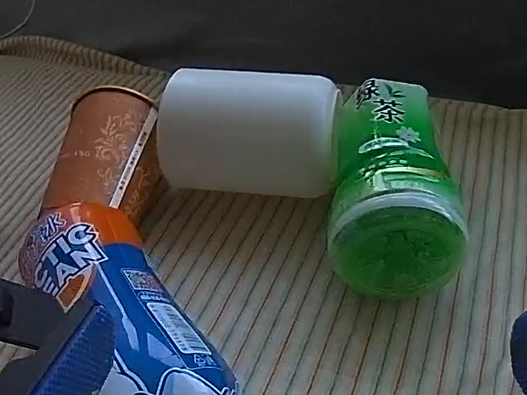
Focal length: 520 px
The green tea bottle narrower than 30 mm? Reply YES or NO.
NO
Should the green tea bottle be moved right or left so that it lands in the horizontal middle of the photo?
left
